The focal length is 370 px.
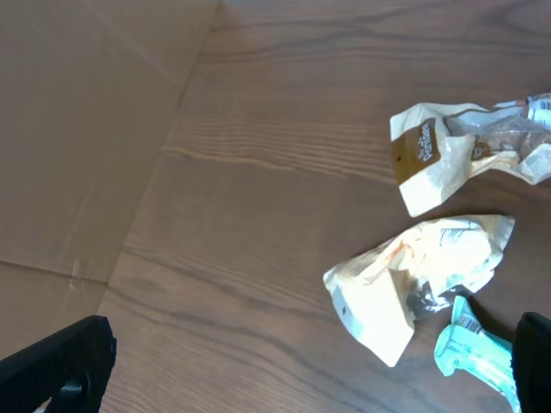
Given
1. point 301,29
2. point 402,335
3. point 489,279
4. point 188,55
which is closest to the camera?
point 402,335

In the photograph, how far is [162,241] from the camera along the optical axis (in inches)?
24.69

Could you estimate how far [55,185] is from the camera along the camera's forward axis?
0.561m

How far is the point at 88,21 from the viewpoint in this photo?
0.568 metres

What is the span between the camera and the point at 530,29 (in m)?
0.453

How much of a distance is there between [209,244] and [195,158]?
165mm

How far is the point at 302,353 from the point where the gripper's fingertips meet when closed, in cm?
39.2

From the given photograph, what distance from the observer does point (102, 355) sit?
3.50 inches

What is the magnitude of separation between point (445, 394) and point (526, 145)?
10.60 inches

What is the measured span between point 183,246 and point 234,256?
103 millimetres

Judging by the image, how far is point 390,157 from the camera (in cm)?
48.5

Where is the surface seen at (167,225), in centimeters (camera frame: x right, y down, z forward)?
(-18.2, 3.2, 63.4)

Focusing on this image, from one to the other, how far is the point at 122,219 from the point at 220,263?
221mm

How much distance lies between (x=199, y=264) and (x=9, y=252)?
257 millimetres

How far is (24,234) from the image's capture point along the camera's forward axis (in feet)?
1.759

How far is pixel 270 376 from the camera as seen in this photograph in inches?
18.39

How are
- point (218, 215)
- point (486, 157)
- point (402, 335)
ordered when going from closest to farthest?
point (402, 335)
point (486, 157)
point (218, 215)

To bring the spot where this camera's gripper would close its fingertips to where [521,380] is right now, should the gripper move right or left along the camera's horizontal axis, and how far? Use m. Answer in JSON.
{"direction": "right", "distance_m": 0.054}

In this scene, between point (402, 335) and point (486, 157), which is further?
point (486, 157)

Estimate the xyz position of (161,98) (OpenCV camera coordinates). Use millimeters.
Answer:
(-209, -199, 692)

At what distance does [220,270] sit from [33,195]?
28.5 cm

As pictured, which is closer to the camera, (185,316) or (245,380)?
(245,380)

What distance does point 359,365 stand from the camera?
42.1 cm

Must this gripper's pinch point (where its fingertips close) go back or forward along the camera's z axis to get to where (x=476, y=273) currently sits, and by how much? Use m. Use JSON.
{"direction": "forward", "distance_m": 0.280}

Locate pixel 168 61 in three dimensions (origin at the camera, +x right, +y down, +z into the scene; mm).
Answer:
(-198, -268, 694)

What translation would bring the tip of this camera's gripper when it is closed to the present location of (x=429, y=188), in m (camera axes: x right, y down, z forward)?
(0.170, -0.054, 0.316)

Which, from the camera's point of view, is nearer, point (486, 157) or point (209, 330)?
point (486, 157)
